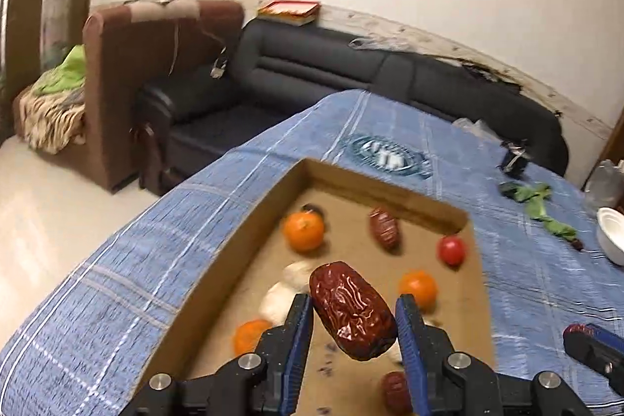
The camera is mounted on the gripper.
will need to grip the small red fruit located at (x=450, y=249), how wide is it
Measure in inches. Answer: 1.3in
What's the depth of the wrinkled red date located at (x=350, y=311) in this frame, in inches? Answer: 4.3in
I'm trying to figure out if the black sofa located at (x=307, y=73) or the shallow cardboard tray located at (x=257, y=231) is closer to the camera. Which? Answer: the shallow cardboard tray
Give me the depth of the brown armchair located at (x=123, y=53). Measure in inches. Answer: 33.4in
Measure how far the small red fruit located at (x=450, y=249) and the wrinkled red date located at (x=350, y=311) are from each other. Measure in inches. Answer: 8.5in
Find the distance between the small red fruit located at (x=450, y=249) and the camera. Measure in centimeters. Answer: 30.1cm
